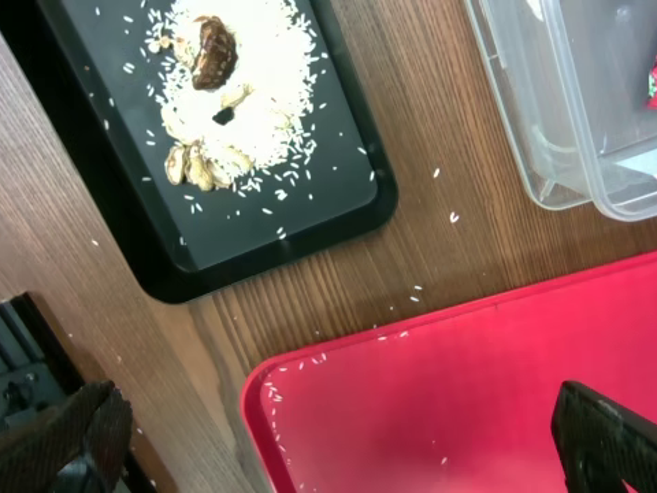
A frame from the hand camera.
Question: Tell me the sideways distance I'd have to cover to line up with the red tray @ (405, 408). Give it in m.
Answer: Right: 0.054 metres

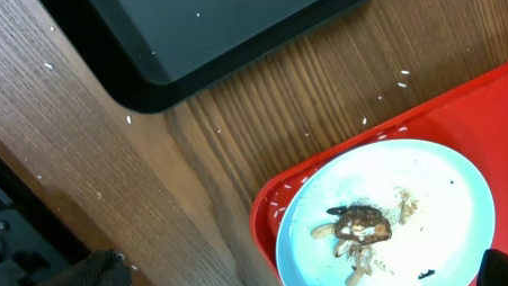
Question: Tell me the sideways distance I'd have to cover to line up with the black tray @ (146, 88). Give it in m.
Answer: Left: 0.107 metres

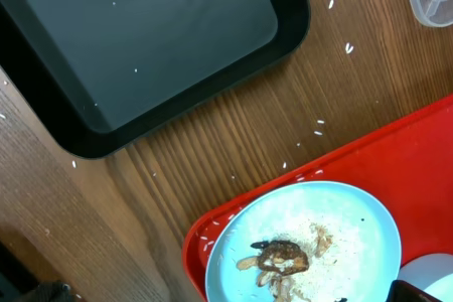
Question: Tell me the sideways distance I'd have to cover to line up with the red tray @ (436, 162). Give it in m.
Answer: Right: 0.192 metres

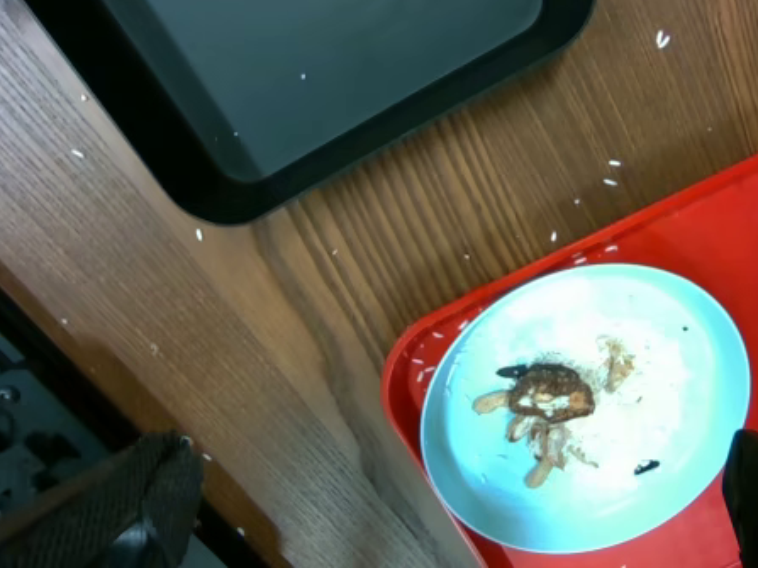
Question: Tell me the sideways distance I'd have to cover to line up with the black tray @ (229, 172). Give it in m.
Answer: Left: 0.106 metres

